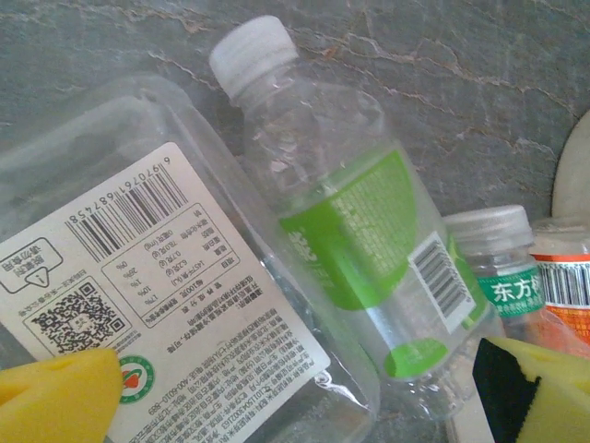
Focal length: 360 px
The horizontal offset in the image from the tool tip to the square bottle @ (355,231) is 2.0 centimetres right.
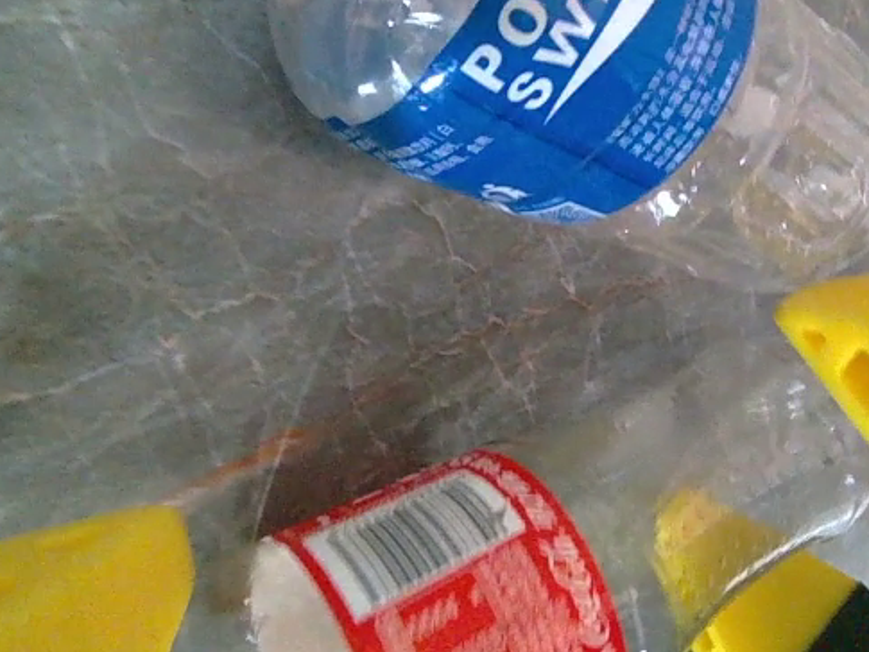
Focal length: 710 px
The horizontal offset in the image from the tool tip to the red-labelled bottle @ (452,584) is 1.2 centimetres left.
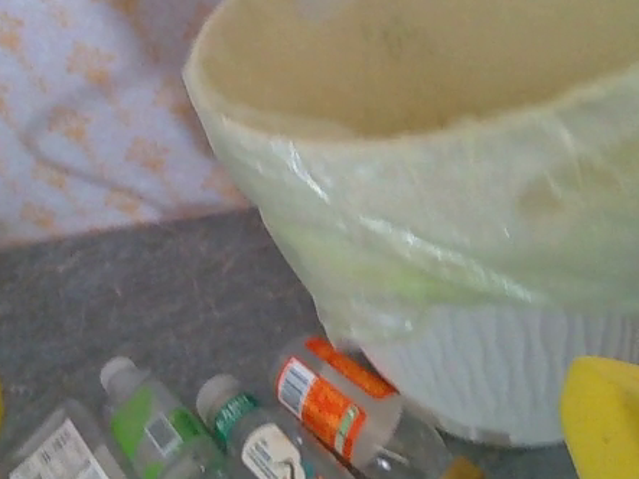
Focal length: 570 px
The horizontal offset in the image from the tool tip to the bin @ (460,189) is 5.9 centimetres right.
